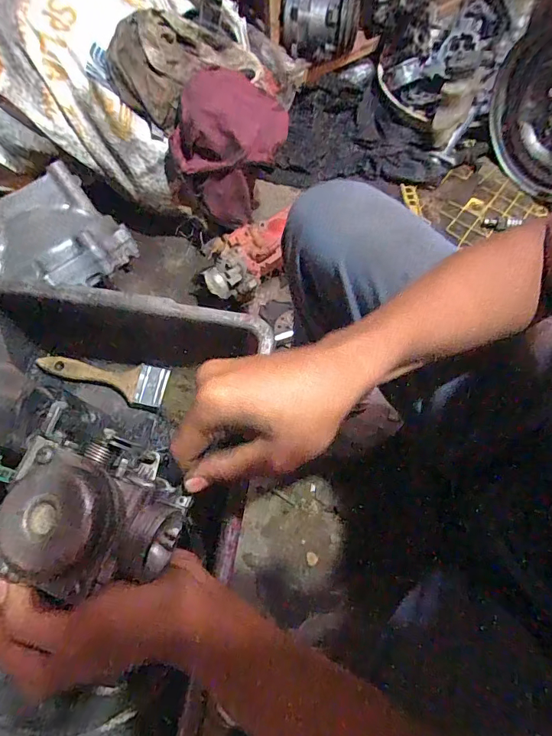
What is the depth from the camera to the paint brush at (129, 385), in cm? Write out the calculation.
Edge pixels: (37, 366), (194, 380)
True size across the line of sight ≈ 17.5 cm
Apparent size = √((194 - 37)² + (380 - 366)²) = 158 px
Focal length ≈ 430 px
Depth = focal length × true size / apparent size = 430 × 17.5 / 158 = 47.6 cm
